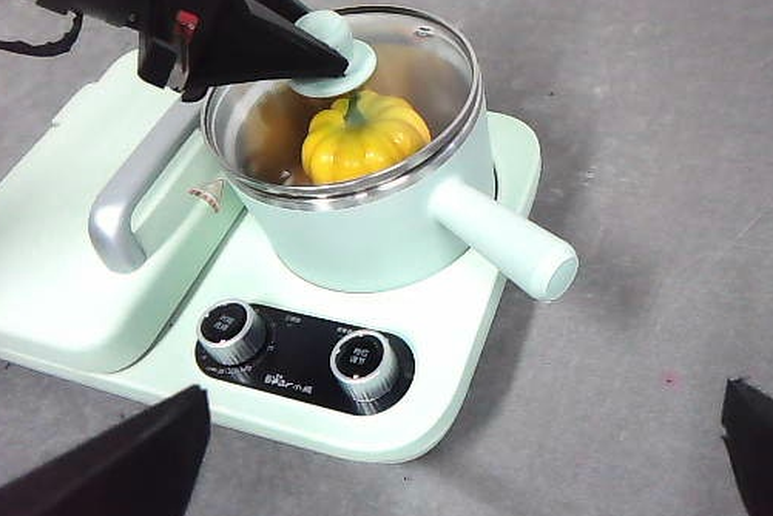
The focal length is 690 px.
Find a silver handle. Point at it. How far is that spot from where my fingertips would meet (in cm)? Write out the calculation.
Where the fingertips would meet: at (470, 407), depth ~ 12.3 cm
Silver handle: at (118, 246), depth ~ 39.6 cm
Forward = object depth - fingertip depth = 39.6 - 12.3 = 27.3 cm
Right of the fingertips ~ -19.7 cm
Down from the fingertips ~ -2.6 cm
Total distance = sqrt(forward**2 + right**2 + down**2) = sqrt(27.3**2 + (-19.7)**2 + (-2.6)**2) = 33.8 cm
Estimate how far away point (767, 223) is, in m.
0.472
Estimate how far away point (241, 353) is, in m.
0.389
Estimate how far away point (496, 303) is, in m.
0.419
